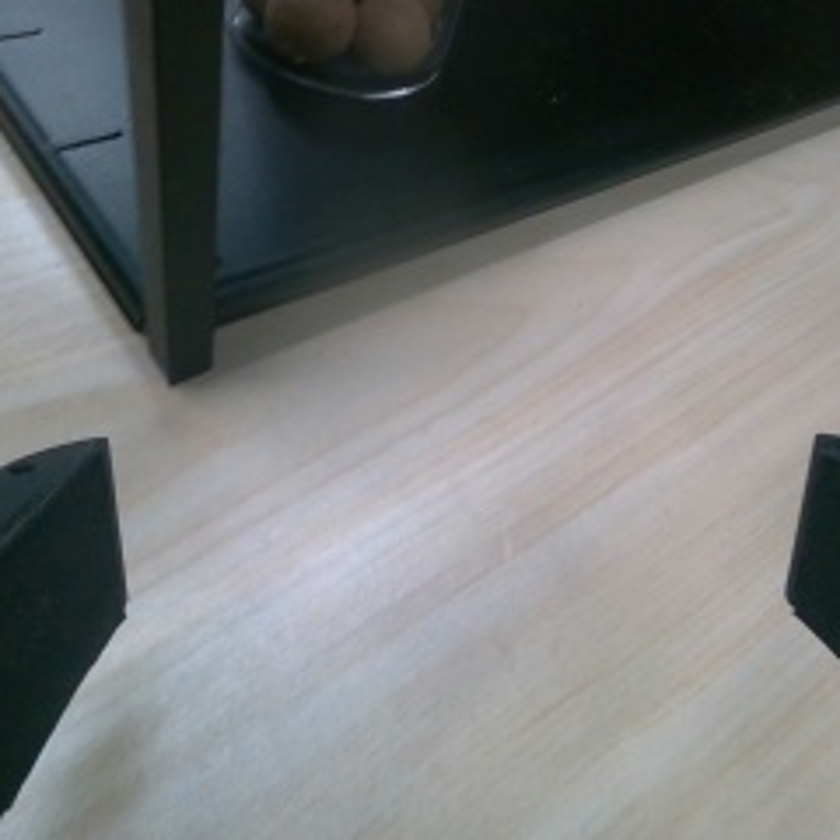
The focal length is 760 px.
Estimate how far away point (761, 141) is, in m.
0.261
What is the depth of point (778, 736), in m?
0.134
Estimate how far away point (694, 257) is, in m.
0.213
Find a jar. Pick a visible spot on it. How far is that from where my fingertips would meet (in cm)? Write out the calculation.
Where the fingertips would meet: at (446, 470), depth: about 11.4 cm
Jar: at (351, 47), depth: about 20.2 cm
Forward = object depth - fingertip depth = 20.2 - 11.4 = 8.8 cm
Right of the fingertips: about -1.8 cm
Down from the fingertips: about -10.7 cm
Straight-line distance = sqrt(forward^2 + right^2 + down^2) = sqrt(8.8^2 + (-1.8)^2 + (-10.7)^2) = 14.0 cm
